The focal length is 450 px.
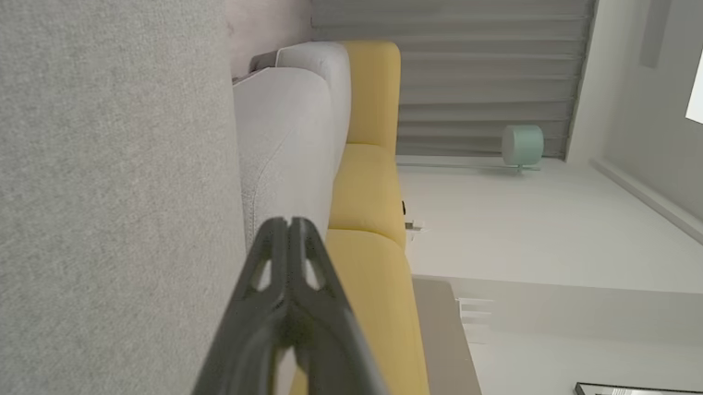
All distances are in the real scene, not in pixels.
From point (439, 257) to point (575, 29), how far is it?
2287mm

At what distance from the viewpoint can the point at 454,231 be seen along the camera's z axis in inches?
99.73

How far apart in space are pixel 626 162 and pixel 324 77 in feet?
8.804

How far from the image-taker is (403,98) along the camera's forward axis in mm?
3673

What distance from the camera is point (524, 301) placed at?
2101 millimetres

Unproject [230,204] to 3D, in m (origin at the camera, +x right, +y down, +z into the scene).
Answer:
(-0.097, 0.006, 0.353)

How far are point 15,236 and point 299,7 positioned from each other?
9.748 ft

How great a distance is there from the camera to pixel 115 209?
0.595ft

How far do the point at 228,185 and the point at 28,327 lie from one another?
222 mm

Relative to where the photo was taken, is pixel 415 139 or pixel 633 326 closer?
pixel 633 326

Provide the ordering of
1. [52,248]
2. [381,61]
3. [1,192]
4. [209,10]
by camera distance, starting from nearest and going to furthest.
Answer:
[1,192] < [52,248] < [209,10] < [381,61]

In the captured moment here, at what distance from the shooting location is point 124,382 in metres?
0.191

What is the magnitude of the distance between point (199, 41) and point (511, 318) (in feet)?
6.978

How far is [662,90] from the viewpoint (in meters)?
3.112

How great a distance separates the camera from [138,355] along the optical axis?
0.203 m

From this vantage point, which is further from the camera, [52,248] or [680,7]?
[680,7]

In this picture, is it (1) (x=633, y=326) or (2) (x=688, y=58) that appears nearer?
(1) (x=633, y=326)

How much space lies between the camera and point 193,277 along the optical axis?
26.9cm

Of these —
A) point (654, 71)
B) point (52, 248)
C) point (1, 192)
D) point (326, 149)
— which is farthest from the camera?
point (654, 71)

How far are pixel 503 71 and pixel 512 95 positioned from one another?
0.202 metres

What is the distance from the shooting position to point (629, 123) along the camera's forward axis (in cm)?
345.0

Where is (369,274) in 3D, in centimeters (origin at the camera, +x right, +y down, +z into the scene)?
(5.4, 25.3, 150.7)

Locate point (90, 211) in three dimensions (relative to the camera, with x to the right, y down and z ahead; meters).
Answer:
(-0.102, 0.006, 0.163)
